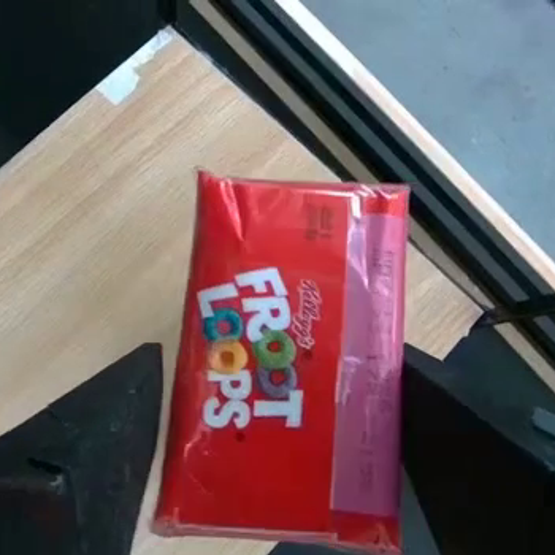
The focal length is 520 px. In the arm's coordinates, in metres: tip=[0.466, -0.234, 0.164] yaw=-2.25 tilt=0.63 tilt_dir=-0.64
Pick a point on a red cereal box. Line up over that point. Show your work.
Red cereal box: pixel (279, 470)
Going straight down, the gripper lands at: (287, 373)
Error right in the image ≈ -0.003 m
Error up in the image ≈ -0.018 m
Image right, in the arm's axes = (cos(yaw), sin(yaw)) = (cos(-2.25), sin(-2.25)) = (-0.628, -0.778)
Image up, in the arm's axes = (-sin(yaw), cos(yaw)) = (0.778, -0.628)
Move = error right × image right + error up × image up = -0.003 × (-0.628, -0.778) + (-0.018) × (0.778, -0.628) = (-0.012, 0.014) m
Target = tip + move = (0.466, -0.234) + (-0.012, 0.014) = (0.454, -0.220) m
Distance to move = √((-0.012)² + 0.014²) = 0.018 m
Lined up already (within 0.02 m)? 0.018 < 0.02, so yes
